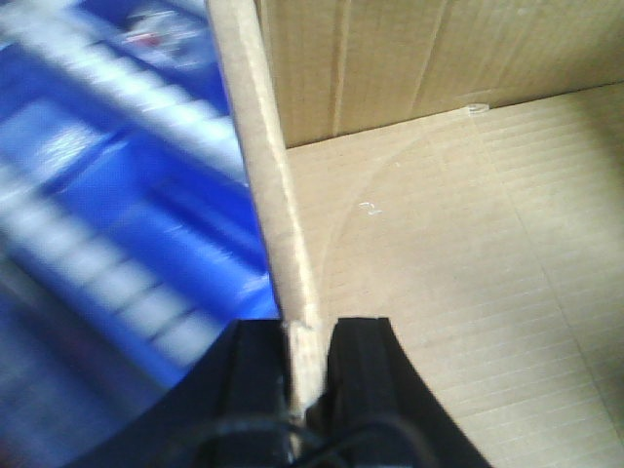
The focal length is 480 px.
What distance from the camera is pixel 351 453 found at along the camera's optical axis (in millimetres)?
73

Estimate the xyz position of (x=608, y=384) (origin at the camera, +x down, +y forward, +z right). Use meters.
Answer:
(0.096, 0.271, 0.172)

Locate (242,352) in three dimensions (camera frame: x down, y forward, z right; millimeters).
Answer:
(28, 98, -12)

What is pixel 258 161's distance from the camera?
100mm

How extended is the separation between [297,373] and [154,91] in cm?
43.9

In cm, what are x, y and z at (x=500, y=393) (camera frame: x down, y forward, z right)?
(9.9, 26.8, 11.1)

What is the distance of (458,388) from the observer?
0.881 ft

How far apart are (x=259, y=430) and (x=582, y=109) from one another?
35.3 centimetres

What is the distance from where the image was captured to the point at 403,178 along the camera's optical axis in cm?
31.9

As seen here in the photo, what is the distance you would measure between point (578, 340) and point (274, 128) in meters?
0.26

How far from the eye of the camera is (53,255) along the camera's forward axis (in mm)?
392

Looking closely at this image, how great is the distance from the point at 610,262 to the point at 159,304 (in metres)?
0.31

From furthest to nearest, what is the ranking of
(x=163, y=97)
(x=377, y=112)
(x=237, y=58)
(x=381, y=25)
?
(x=163, y=97) → (x=377, y=112) → (x=381, y=25) → (x=237, y=58)

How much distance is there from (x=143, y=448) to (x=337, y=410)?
0.03 m

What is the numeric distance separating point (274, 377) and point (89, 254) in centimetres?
33.6

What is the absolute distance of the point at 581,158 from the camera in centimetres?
32.8

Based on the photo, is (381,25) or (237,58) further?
(381,25)

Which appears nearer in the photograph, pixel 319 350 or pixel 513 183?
pixel 319 350

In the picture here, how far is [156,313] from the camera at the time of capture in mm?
368

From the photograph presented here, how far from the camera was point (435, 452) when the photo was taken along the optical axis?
7.1cm

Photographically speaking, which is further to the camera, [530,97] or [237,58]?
[530,97]

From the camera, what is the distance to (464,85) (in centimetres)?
31.4

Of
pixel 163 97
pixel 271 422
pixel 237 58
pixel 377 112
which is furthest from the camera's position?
pixel 163 97
